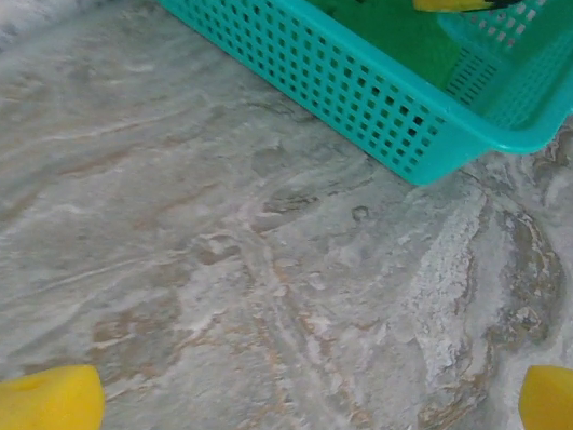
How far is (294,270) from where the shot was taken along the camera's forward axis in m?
0.274

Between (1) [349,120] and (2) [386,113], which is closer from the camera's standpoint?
(2) [386,113]

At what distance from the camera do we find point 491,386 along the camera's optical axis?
254 millimetres

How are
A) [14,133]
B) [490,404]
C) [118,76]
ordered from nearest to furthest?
[490,404]
[14,133]
[118,76]

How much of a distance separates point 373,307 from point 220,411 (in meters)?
0.112

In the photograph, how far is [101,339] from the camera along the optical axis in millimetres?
237

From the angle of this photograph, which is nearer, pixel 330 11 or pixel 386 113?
pixel 386 113

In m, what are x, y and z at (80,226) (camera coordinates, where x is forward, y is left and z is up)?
(0.268, 0.128, -0.007)

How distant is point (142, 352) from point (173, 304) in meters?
0.032

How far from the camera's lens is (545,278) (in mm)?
298

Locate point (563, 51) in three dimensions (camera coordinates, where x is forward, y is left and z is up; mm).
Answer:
(293, -197, 116)

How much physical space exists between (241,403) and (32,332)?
0.398ft

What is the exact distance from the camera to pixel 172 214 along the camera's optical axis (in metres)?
0.281

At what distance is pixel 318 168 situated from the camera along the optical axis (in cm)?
31.6

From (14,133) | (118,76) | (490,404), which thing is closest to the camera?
(490,404)

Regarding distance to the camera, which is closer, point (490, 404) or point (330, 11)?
point (490, 404)

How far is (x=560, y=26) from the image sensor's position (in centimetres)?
34.5

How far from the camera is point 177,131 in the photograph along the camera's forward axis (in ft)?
1.029

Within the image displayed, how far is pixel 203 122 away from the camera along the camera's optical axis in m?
0.321

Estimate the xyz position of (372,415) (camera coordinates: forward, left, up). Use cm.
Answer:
(23.7, -5.0, -11.5)

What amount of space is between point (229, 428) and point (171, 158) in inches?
7.08

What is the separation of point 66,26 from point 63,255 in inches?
7.91

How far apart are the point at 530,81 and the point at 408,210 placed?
13.0 centimetres
